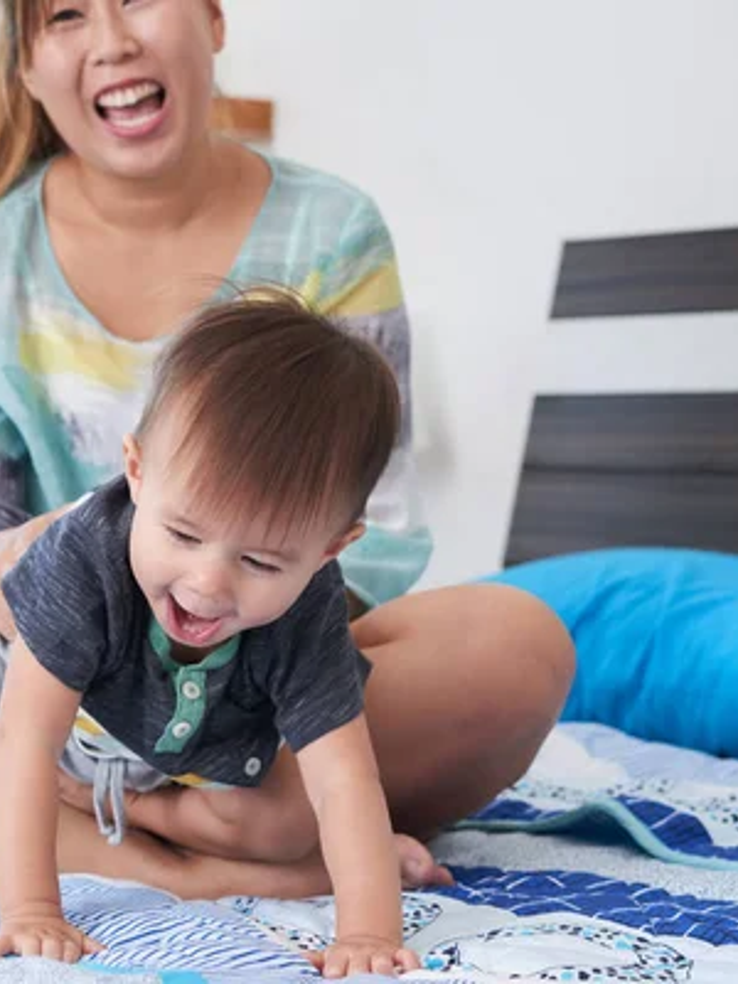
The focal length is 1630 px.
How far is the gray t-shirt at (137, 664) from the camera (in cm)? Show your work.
Edge pixels: (85, 497), (312, 743)
True size ≈ 21.8 cm
Size in the image = √((312 − 85)² + (743 − 497)²) = 335 px
Depth = focal length × true size / size in the image = 1630 × 21.8 / 335 = 106.1 cm
